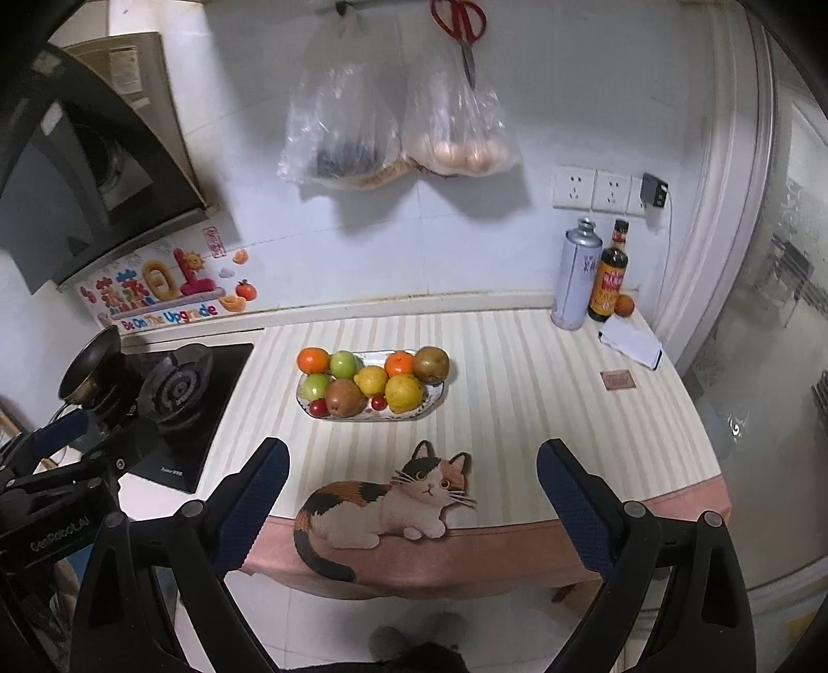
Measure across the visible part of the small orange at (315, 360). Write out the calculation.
Real size ≈ 6.3 cm
Endpoints: (296, 360), (329, 360)
Size in pixels = 329 - 296 = 33 px
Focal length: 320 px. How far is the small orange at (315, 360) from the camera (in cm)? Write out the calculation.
Distance from the camera = focal length × real size / size in pixels = 320 × 6.3 / 33 = 61.1 cm
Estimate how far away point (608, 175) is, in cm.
47.0
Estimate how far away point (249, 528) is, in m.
0.078
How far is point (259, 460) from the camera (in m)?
0.094
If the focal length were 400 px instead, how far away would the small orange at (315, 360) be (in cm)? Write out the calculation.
Distance from the camera = focal length × real size / size in pixels = 400 × 6.3 / 33 = 76.4 cm
